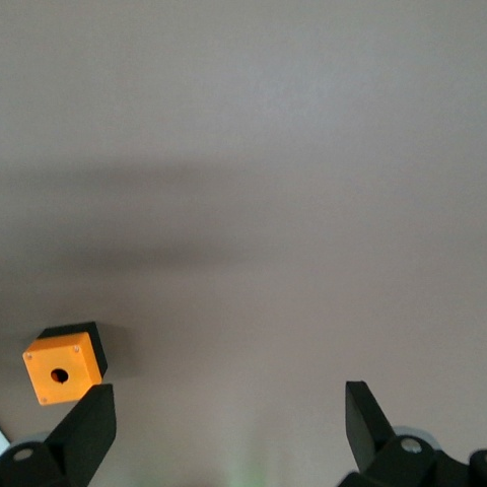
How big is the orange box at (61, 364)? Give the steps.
Real size ≈ 8.5 cm
Endpoints: (53, 336), (72, 400)
Size in the image = sqrt((72 - 53)^2 + (400 - 336)^2) = 67 px
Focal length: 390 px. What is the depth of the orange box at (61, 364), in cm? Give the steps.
Distance = focal length * real size / size in the image = 390 * 8.5 / 67 = 49.5 cm
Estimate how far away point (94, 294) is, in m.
0.531
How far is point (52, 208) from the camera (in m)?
0.492
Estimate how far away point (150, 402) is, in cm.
58.8
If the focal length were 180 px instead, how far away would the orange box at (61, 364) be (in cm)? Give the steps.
Distance = focal length * real size / size in the image = 180 * 8.5 / 67 = 22.8 cm
